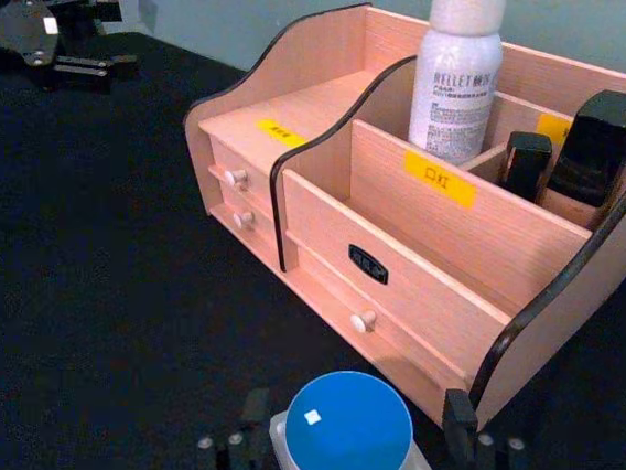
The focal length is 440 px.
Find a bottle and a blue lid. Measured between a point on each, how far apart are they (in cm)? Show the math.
Bottle: pixel (461, 55), depth ≈ 21.2 cm
Blue lid: pixel (347, 424), depth ≈ 17.8 cm
Offset across the image ≈ 17.8 cm
Depth offset = 21.2 - 17.8 = 3.4 cm
Straight-line distance = √(offset across the image² + depth offset²) = √(17.8² + 3.4²) = 18.1 cm
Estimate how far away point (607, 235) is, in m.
0.18
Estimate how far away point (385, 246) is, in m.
0.21
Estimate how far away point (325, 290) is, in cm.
30.4
